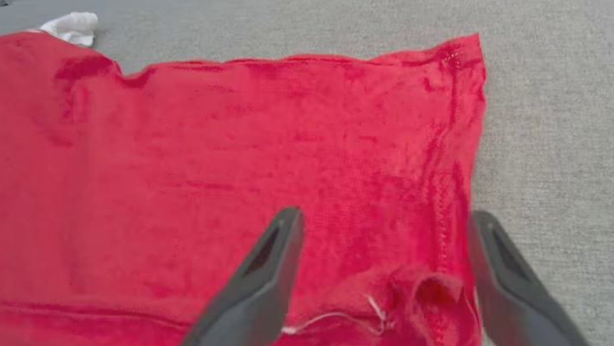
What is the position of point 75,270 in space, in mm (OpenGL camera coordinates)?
(-98, -42, -190)

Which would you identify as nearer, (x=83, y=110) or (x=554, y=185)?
(x=554, y=185)

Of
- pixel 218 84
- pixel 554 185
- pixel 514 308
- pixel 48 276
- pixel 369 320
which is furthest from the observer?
pixel 218 84

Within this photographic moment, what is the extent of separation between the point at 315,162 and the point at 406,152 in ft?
0.14

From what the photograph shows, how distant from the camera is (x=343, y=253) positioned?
0.16 m

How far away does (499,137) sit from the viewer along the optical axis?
0.598 feet

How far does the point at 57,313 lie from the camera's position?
179 mm

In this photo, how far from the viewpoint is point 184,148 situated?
8.64 inches

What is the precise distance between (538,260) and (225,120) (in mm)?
161

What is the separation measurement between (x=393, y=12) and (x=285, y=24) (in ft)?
0.24

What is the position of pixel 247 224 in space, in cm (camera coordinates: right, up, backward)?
(-2.5, -2.2, -18.4)

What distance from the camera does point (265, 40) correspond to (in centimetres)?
27.7

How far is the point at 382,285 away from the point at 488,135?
0.09 meters

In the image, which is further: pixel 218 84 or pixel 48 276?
pixel 218 84

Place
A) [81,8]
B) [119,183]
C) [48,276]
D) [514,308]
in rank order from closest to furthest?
1. [514,308]
2. [48,276]
3. [119,183]
4. [81,8]

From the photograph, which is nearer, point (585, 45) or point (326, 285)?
point (326, 285)

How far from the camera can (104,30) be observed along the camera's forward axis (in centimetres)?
34.0

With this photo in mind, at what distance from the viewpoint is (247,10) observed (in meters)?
0.32

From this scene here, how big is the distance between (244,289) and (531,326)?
53mm

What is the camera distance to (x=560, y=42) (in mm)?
216

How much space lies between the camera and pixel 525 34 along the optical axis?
0.742 ft

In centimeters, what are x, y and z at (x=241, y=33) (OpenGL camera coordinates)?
(-4.3, 9.3, -29.1)
